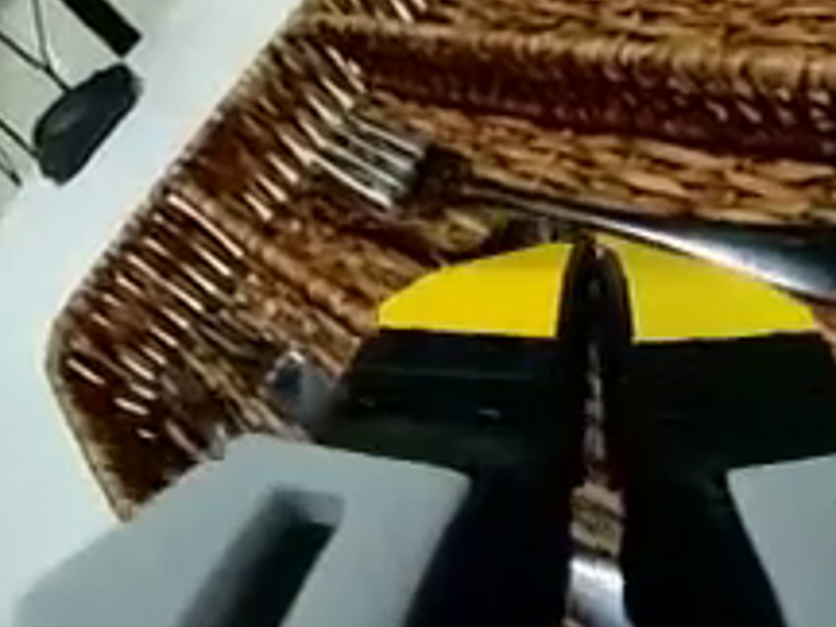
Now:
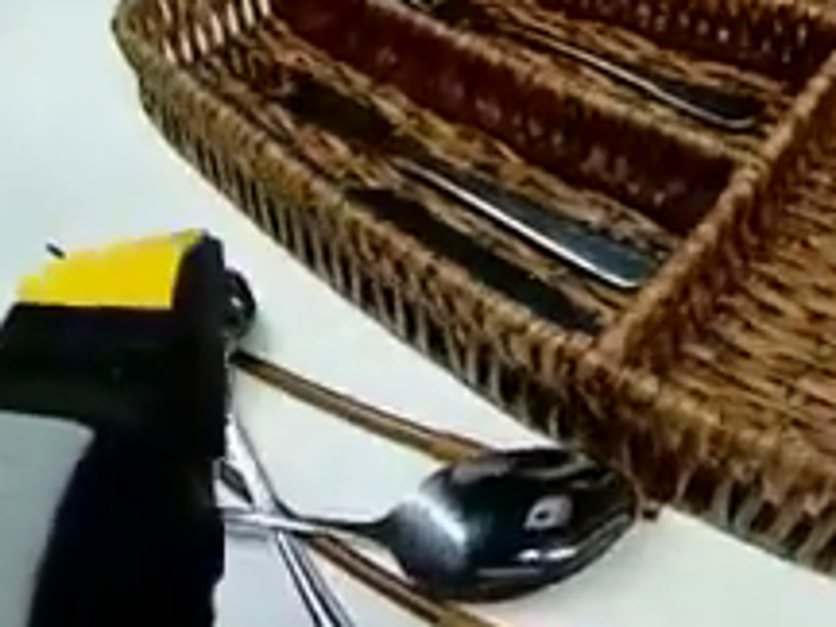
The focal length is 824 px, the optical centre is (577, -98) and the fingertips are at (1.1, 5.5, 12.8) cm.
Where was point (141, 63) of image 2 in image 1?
[82, 411]
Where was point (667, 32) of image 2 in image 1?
[710, 134]
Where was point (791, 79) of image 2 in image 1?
out of view
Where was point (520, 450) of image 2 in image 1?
out of view
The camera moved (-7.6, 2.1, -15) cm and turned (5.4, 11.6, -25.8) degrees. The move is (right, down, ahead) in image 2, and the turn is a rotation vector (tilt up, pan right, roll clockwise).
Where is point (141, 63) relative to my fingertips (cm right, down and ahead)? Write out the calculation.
Match in image 1: (82, 411)
Lens distortion: too large to triangulate
Estimated depth ~ 28.5 cm
Right of the camera ~ -17.1 cm
Down from the camera ~ 6.4 cm
Offset = (right, down, depth) - fingertips = (-17.1, 6.4, 28.5) - (1.1, 5.5, 12.8) = (-18.2, 0.9, 15.7) cm
If I closed now, would that point be between the fingertips? no
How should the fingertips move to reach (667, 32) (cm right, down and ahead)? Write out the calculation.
Match in image 1: (710, 134)
Lens distortion: small
Without the rotation = (710, 134) rotated by (-5.4, -11.6, 25.8) degrees = (414, 217)
Disparity in x = 414 - 667 = -253 px
Pixels from centre = 414 - 577 = -163 px
Depth = (focal length * move right - pixels from centre * move ahead) / disparity = (824 * (-7.6) - (-163) * (-15)) / (-253) = (-6262.4 - 2445) / (-253) = -8707.4 / (-253) = 34.4 cm
Right of the camera = (x - centre x) * depth / focal length = (667 - 577) * 34.4 / 824 = 3.8 cm
Down from the camera = (y - centre y) * depth / focal length = (32 - (-98)) * 34.4 / 824 = 5.4 cm
Offset = (right, down, depth) - fingertips = (3.8, 5.4, 34.4) - (1.1, 5.5, 12.8) = (2.7, -0.1, 21.6) cm
If I closed now, would that point be between the fingertips? no
